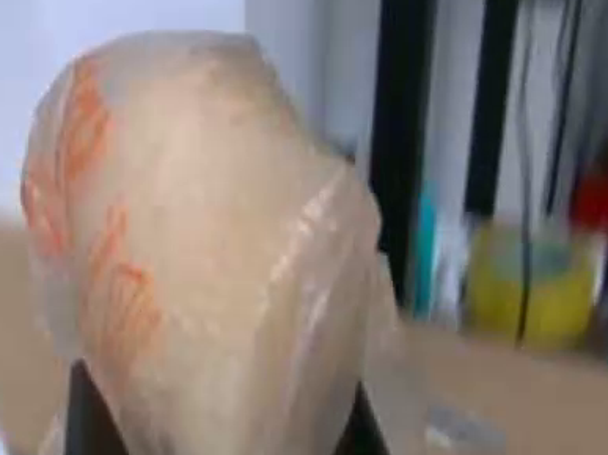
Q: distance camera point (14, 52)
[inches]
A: 28.3 in
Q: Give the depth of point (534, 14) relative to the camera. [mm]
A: 1644 mm
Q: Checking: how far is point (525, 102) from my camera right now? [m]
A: 1.674 m
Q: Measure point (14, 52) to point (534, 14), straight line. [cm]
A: 117.5 cm
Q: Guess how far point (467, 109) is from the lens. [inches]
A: 49.3 in
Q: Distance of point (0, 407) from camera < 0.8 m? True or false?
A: true
